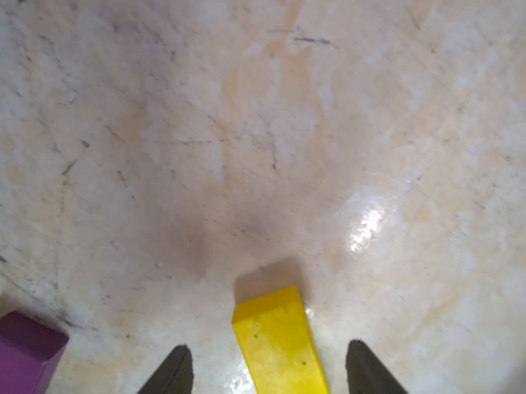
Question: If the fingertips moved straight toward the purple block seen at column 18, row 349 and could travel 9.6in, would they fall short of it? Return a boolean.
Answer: False

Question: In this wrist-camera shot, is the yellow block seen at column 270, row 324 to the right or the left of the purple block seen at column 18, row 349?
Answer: Right.

